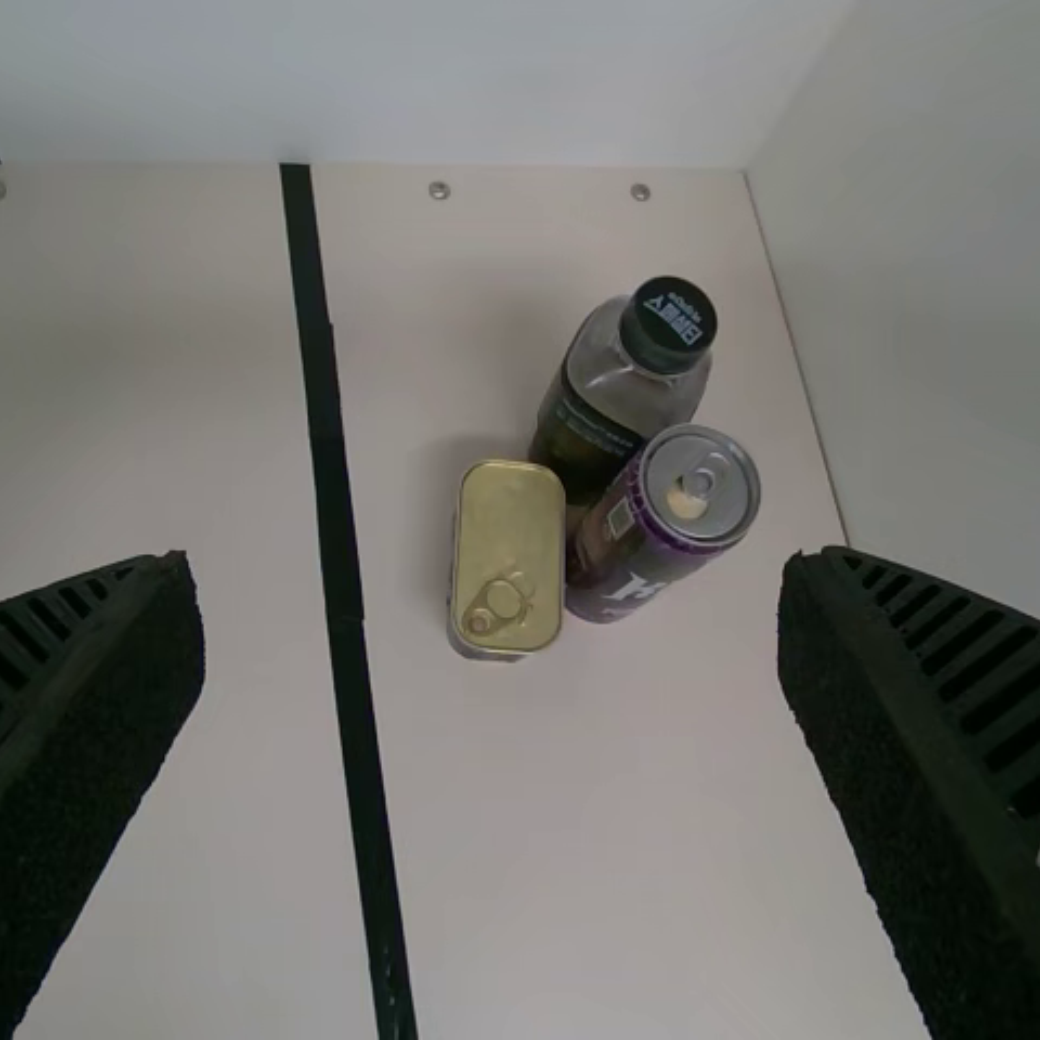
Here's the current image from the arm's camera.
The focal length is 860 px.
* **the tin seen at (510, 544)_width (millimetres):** 57
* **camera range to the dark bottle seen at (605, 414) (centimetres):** 39
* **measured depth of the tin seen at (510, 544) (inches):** 17
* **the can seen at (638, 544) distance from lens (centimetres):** 36
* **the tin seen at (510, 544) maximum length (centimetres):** 10
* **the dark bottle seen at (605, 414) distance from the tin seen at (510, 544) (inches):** 3
